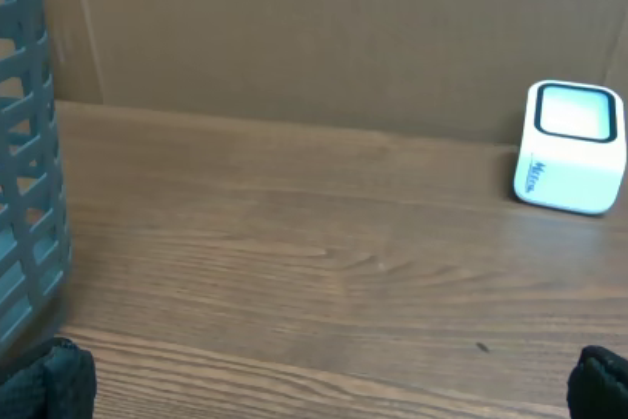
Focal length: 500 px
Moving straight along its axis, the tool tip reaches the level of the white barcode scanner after 0.346 m.
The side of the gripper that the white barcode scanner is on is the right.
